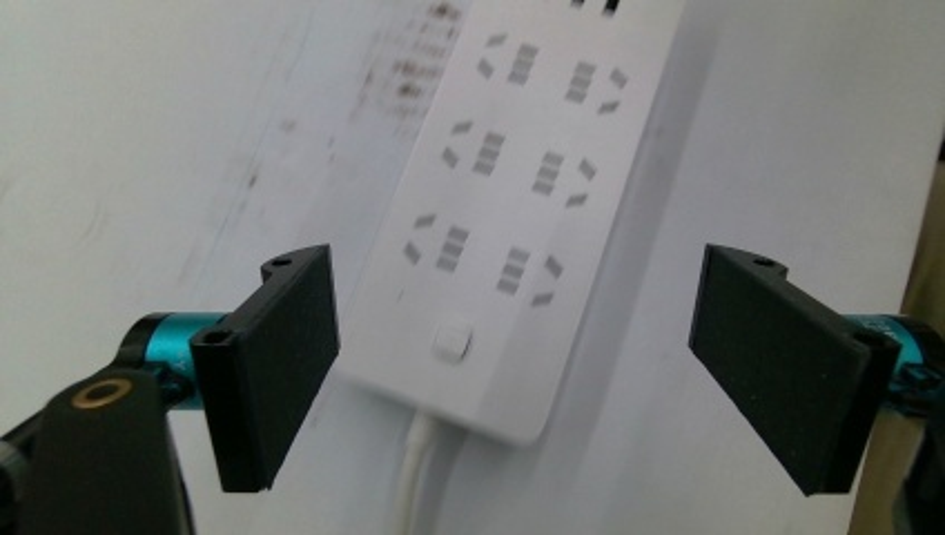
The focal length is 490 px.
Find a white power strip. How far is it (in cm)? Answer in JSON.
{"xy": [464, 319], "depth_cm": 18.5}
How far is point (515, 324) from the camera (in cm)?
18.4
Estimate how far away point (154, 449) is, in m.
0.055
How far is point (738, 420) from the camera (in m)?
0.202
